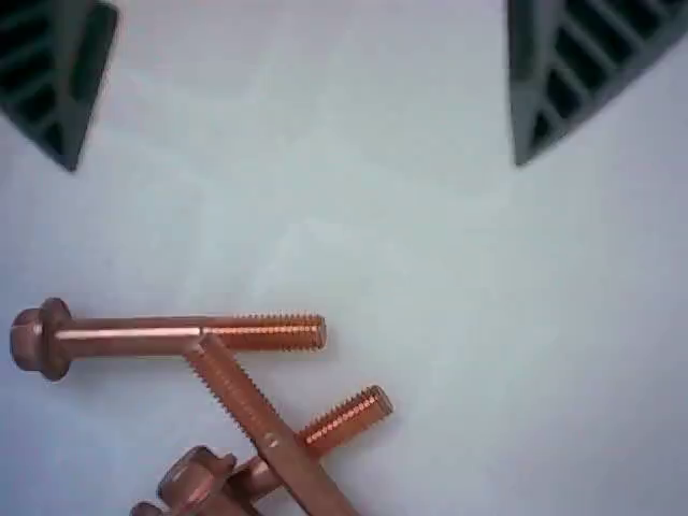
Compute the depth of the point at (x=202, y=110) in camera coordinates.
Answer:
277 millimeters
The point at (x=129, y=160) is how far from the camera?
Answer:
273 millimeters
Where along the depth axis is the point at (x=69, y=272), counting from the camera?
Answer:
265 millimeters
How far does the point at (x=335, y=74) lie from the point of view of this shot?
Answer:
282 millimeters
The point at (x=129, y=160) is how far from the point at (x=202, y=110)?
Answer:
50 millimeters
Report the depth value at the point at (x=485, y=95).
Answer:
284 millimeters
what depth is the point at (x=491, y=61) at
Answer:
284 millimeters
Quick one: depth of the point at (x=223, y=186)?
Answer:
274 millimeters
